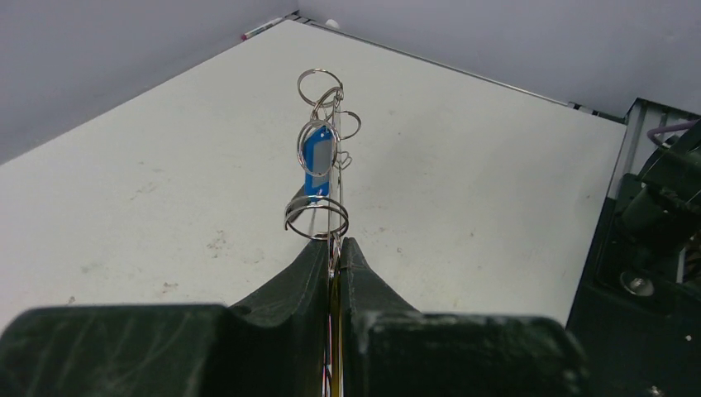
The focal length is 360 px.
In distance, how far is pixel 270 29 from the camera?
2.566 feet

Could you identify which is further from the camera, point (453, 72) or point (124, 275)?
point (453, 72)

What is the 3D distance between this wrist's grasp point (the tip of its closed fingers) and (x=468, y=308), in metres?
0.256

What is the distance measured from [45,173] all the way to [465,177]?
570mm

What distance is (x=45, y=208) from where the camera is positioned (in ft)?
1.444

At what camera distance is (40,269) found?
38.4 centimetres

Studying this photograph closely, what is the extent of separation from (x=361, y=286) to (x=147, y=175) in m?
0.479

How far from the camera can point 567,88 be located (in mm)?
632

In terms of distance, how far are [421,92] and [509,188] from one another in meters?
0.244

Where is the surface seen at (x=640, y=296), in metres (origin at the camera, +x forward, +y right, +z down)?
(0.357, 0.295, 0.095)

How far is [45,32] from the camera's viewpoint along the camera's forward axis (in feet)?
1.645

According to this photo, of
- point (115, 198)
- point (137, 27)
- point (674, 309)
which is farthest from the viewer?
point (137, 27)

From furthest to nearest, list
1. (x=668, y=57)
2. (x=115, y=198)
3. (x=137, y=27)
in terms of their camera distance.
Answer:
1. (x=137, y=27)
2. (x=668, y=57)
3. (x=115, y=198)

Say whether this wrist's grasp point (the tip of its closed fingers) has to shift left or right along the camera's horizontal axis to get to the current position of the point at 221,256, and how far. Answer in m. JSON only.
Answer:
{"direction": "left", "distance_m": 0.135}

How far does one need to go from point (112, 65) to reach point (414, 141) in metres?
0.518

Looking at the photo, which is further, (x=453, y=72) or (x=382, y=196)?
(x=453, y=72)

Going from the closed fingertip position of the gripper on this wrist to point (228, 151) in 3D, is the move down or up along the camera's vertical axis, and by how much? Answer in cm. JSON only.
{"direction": "up", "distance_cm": 9.0}

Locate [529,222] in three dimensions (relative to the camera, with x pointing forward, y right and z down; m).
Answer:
(0.427, 0.217, 0.024)

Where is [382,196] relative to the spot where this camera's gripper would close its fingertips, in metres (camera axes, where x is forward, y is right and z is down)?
(0.305, 0.048, -0.025)

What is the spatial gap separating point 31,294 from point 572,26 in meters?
0.814

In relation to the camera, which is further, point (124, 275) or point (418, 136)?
point (418, 136)

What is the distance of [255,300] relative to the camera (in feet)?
0.269

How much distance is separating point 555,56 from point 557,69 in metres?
0.024

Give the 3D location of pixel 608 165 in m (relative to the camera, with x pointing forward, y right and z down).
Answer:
(0.496, 0.365, -0.053)

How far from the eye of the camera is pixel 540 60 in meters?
0.631

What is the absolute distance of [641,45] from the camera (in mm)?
540

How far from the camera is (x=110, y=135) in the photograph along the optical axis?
1.759ft
